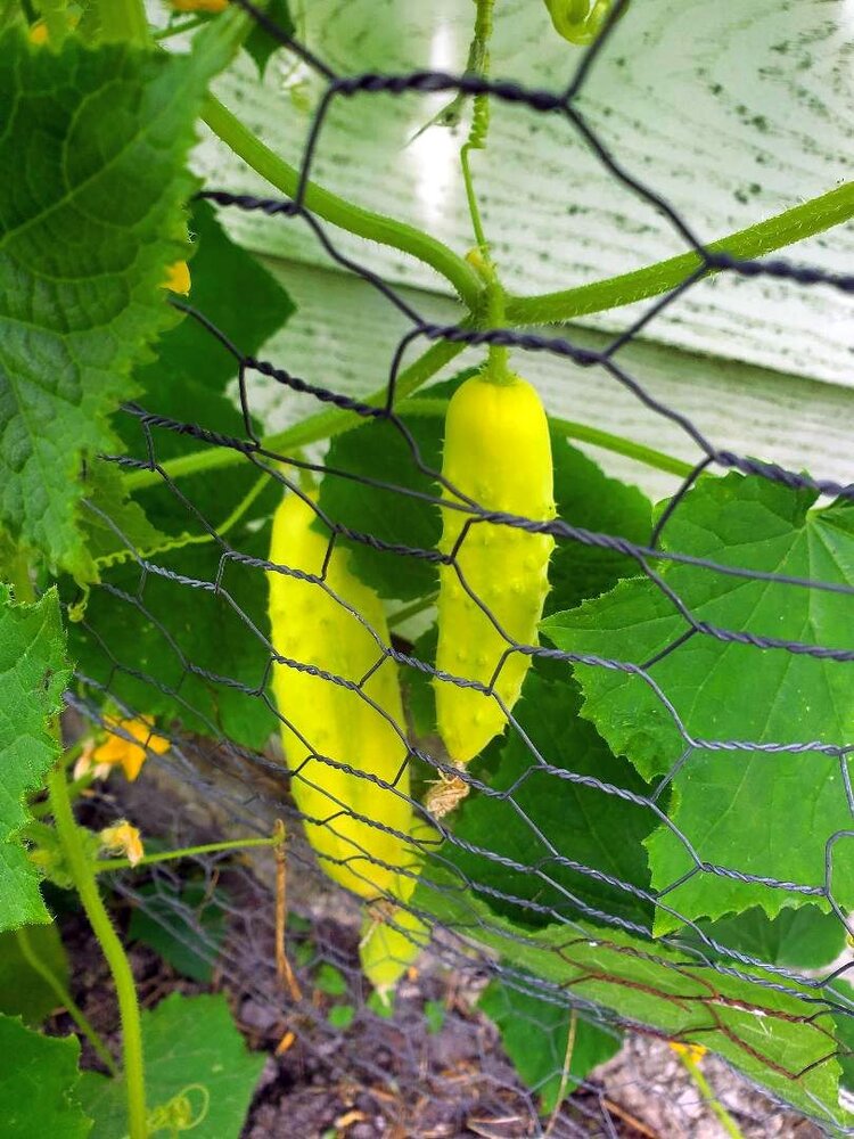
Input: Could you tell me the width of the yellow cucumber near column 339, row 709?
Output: 3.3 cm.
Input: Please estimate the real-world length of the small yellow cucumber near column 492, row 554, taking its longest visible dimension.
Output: 10.3 cm.
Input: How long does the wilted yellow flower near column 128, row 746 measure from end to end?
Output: 3.0 cm.
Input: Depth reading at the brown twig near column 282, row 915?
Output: 48.6 cm.
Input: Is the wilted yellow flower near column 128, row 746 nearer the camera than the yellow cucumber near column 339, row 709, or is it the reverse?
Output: The yellow cucumber.
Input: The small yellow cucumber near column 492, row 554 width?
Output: 2.5 cm.
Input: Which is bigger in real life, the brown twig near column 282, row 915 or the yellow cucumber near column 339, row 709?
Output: The yellow cucumber.
